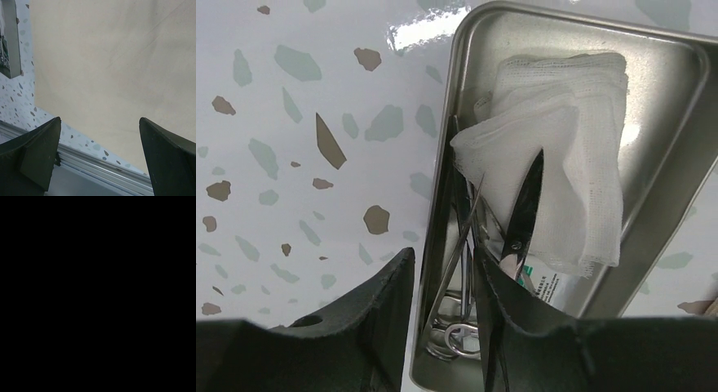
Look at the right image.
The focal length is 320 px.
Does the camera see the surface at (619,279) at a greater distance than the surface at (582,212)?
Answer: Yes.
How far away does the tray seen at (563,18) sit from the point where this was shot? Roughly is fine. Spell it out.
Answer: Four inches.
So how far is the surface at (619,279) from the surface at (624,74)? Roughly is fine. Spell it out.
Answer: Four inches.
